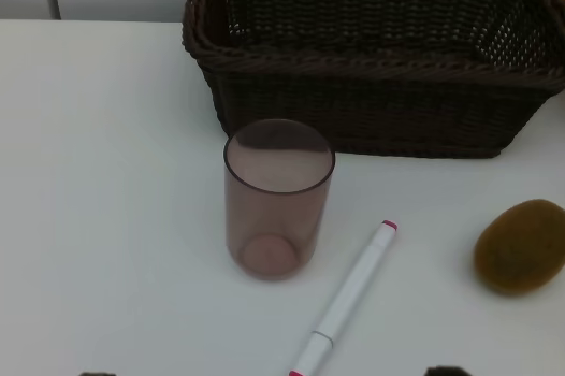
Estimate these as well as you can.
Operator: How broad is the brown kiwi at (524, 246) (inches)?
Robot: Approximately 3.0 in.
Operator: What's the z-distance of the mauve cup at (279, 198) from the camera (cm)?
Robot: Approximately 39.5 cm.
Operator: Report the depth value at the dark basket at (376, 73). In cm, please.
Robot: Approximately 47.9 cm.
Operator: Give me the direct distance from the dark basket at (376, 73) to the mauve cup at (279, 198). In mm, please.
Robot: Approximately 147 mm.
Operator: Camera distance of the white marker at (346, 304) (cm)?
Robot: Approximately 45.2 cm.
